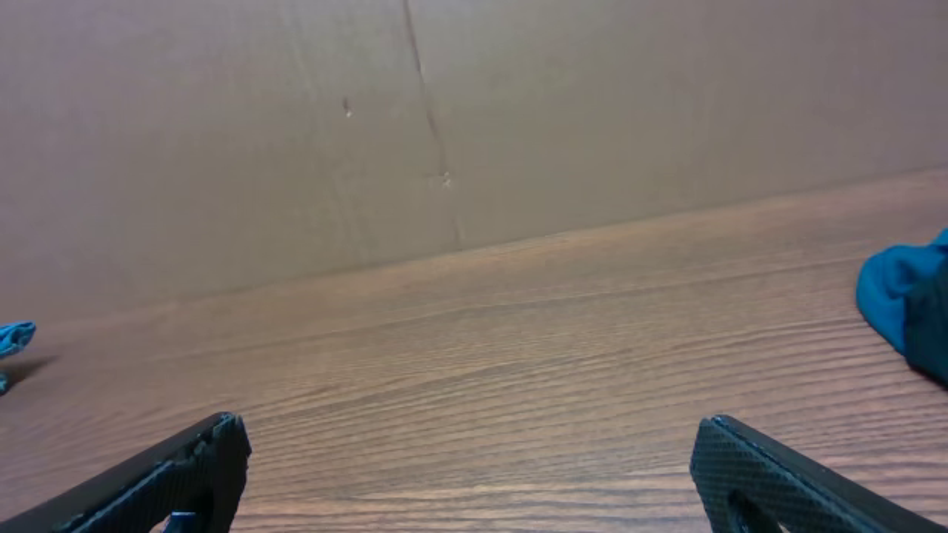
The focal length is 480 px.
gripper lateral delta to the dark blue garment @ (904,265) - 13.2 inches to the right
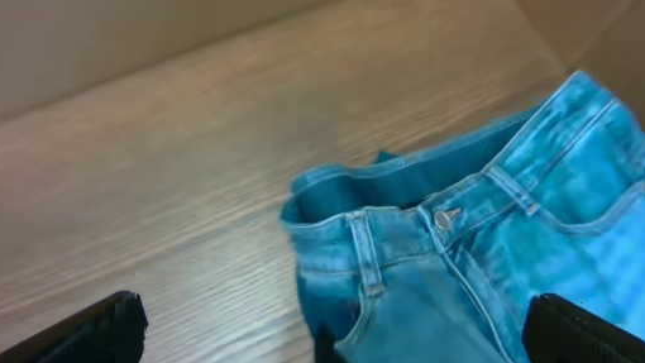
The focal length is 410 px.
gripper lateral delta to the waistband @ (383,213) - 1.2 inches to the right
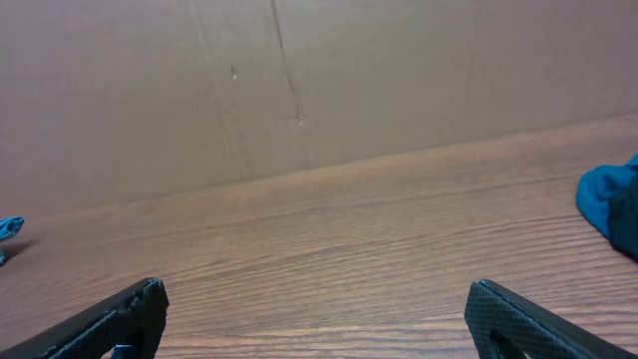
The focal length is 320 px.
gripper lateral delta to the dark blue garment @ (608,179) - 13.2 inches to the right
